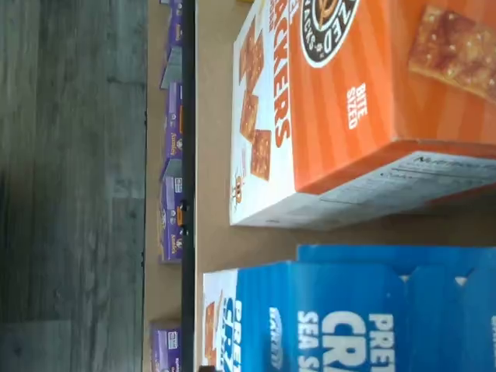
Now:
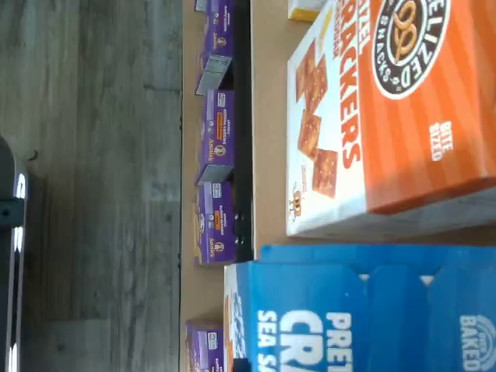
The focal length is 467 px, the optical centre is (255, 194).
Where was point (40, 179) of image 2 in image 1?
out of view
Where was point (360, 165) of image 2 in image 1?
[290, 141]
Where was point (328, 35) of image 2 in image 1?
[265, 9]
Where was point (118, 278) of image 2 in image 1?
[79, 277]
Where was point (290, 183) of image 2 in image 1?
[233, 169]
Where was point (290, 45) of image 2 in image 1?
[237, 26]
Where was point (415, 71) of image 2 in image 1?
[336, 34]
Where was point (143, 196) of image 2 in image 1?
[106, 193]
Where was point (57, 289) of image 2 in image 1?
[14, 289]
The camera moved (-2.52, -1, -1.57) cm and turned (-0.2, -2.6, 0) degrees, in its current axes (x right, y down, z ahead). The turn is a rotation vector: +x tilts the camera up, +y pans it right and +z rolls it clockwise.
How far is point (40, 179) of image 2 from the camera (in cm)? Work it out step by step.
Same point in image 1: out of view, so can't triangulate
Estimated depth ≈ 96.3 cm
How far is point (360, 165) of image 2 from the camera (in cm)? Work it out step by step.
Same point in image 1: (290, 141)
Lens distortion: small
With the camera's turn undone = (290, 141) rotated by (0.2, 2.6, 0) degrees = (311, 139)
Shift in x = 311 - 360 = -49 px
Pixels from centre = 311 - 255 = 56 px
Depth = (focal length · move right - pixels from centre · move ahead) / shift = (467 · (-2.52) - 56 · (-1.57)) / (-49) = (-1176.84 - (-87.92)) / (-49) = -1088.92 / (-49) = 22.2 cm
